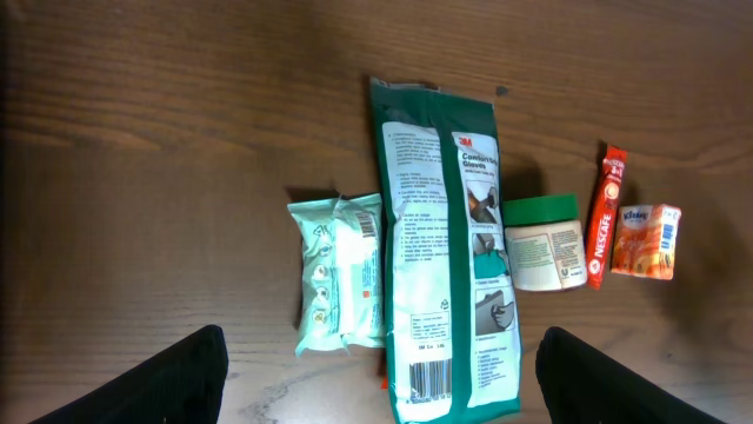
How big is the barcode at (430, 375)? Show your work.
Actual size ≈ 2.9 cm
Edge pixels: (430, 362), (432, 399)
Apparent size = √((432 - 430)² + (399 - 362)²) = 37 px
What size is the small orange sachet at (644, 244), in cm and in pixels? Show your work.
Actual size ≈ 7.3 cm
Edge pixels: (641, 275), (650, 205)
Apparent size = √((650 - 641)² + (275 - 205)²) = 71 px
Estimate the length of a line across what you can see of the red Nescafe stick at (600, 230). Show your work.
Actual size ≈ 15.2 cm
Edge pixels: (589, 285), (617, 149)
Apparent size = √((617 - 589)² + (285 - 149)²) = 139 px
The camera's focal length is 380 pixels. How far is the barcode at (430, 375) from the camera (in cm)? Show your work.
Distance = focal length × actual size / apparent size = 380 × 2.9 / 37 = 29.8 cm
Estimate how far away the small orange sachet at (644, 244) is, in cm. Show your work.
Distance = focal length × actual size / apparent size = 380 × 7.3 / 71 = 39.1 cm
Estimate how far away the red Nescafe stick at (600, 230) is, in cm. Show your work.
Distance = focal length × actual size / apparent size = 380 × 15.2 / 139 = 41.6 cm
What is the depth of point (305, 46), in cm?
33.8
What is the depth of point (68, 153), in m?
0.281
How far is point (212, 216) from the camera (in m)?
0.307
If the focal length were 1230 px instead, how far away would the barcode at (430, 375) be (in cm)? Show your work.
Distance = focal length × actual size / apparent size = 1230 × 2.9 / 37 = 96.4 cm
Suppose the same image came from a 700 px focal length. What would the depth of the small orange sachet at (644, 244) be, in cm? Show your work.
Distance = focal length × actual size / apparent size = 700 × 7.3 / 71 = 72.0 cm
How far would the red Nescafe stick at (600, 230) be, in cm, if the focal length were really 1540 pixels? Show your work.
Distance = focal length × actual size / apparent size = 1540 × 15.2 / 139 = 168.4 cm
